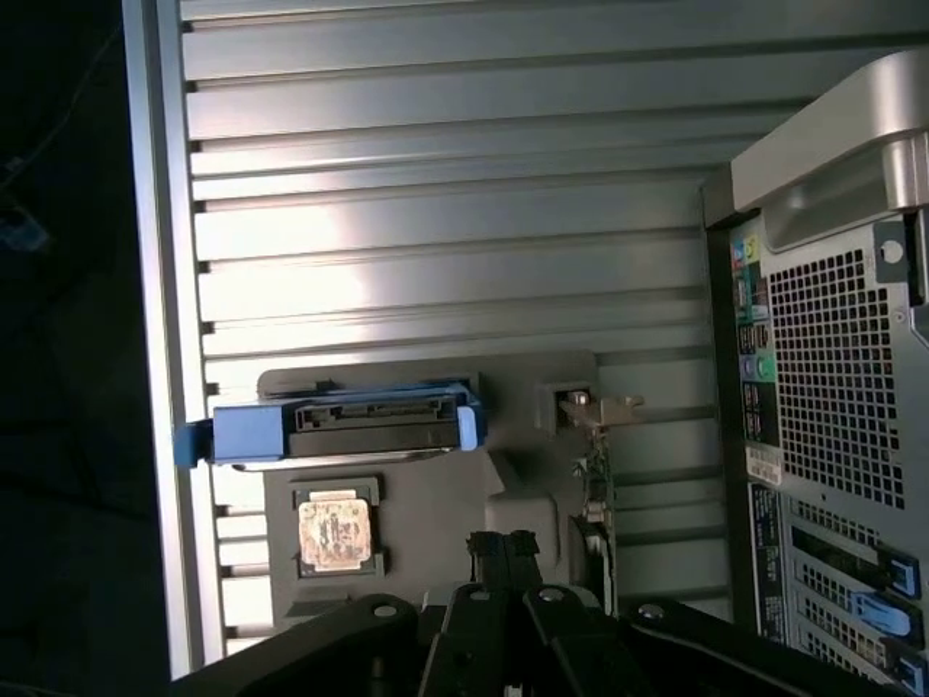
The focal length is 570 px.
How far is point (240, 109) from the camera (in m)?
0.373
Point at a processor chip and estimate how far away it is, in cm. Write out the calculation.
Location: (334, 516)
Endpoints: (334, 491), (334, 571)
Size in pixels = 571 − 491 = 80 px
Actual size ≈ 4.9 cm
Depth = focal length × actual size / size in pixels = 570 × 4.9 / 80 = 34.9 cm
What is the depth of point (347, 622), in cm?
9.3
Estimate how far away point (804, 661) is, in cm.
8.2
